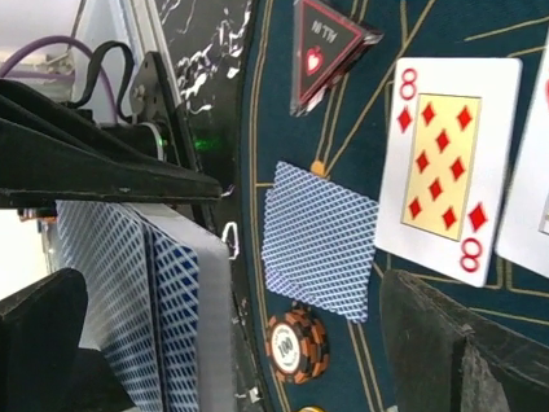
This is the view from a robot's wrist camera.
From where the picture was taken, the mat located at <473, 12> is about twenty-two centimetres away.
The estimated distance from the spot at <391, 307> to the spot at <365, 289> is fourteen centimetres.
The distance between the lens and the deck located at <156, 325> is fifteen centimetres.
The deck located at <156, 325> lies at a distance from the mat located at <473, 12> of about seventeen centimetres.
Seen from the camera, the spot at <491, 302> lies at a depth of twenty-two centimetres.
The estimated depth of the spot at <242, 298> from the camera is thirty-nine centimetres.
